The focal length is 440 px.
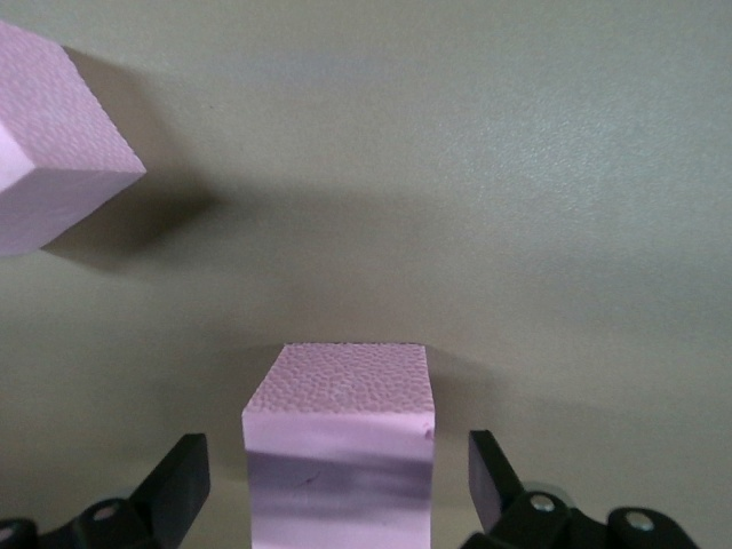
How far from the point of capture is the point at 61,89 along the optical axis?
159mm

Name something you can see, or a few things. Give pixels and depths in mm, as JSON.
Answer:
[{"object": "loose pink block", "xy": [339, 439], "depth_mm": 135}]

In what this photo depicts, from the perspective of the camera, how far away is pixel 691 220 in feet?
0.56

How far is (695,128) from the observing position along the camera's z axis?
16.4 cm

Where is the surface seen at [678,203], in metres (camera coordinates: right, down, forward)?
(0.120, -0.028, 0.170)

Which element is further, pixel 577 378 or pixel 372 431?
pixel 577 378

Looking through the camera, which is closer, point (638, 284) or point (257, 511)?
point (257, 511)

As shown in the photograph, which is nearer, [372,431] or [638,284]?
[372,431]

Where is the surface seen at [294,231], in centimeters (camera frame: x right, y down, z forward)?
(-3.0, -1.8, 18.1)

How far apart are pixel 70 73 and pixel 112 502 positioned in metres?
0.16

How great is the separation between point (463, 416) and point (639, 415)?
0.07 metres

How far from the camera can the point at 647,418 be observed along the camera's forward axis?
188 millimetres

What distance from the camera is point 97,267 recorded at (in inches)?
7.45

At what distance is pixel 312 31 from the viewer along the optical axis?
0.17 metres

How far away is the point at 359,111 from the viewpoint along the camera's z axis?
17.0 cm

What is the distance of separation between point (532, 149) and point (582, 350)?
0.09 metres

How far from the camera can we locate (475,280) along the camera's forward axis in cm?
18.1

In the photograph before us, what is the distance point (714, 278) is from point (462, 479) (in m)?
0.13
